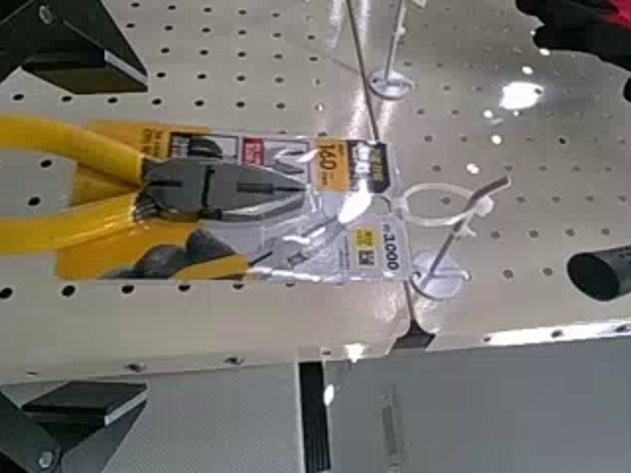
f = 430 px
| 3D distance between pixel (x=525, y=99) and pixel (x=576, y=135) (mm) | 53 |
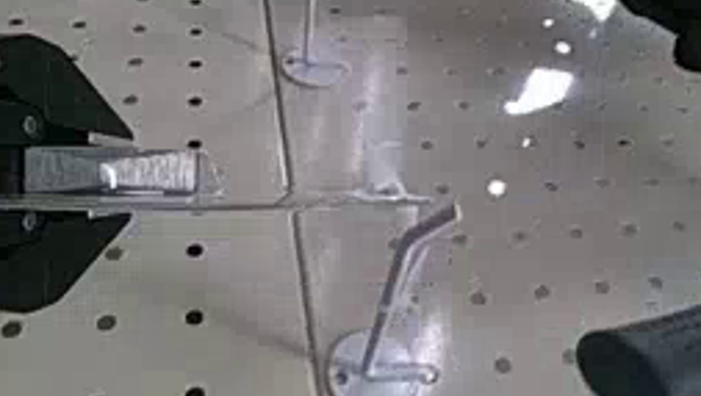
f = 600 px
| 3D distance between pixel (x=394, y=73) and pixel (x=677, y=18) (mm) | 145 |
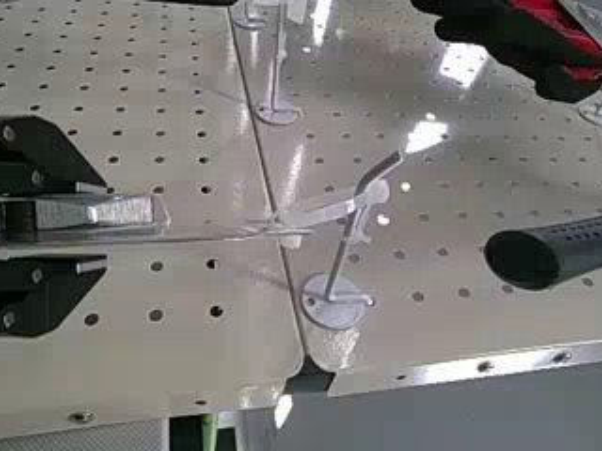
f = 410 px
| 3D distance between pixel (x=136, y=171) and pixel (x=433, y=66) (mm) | 333 |
